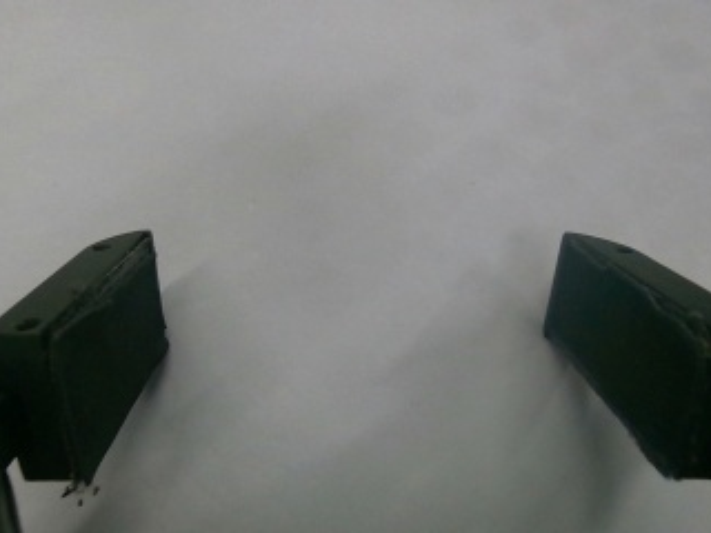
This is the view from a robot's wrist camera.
What's the front-to-back distance from the surface at 45,329 to the surface at 689,172, relative to the camera? Report lengths in meters. Roughly is fine. Digits only.
Answer: 0.07
Report the point-to-point distance between the surface at 554,378 and the surface at 207,420. Report lengths in meters. Roughly is fine. Digits only.
Answer: 0.07
Checking: how far is the surface at 403,194 from the surface at 689,172? Report lengths in meters. Roughly is fine. Digits only.
Answer: 0.07
How far into the scene is the surface at 403,194, counting from the camera? Report lengths in meters. Roughly is fine. Digits only.
Answer: 0.12
Which is nearer to the camera, would you say: the surface at 618,89 or the surface at 554,378?
Answer: surface at 554,378
What's the z-distance of the surface at 307,285 from the camera? Report lengths in meters. Roughly is fine. Digits only.
Answer: 0.11
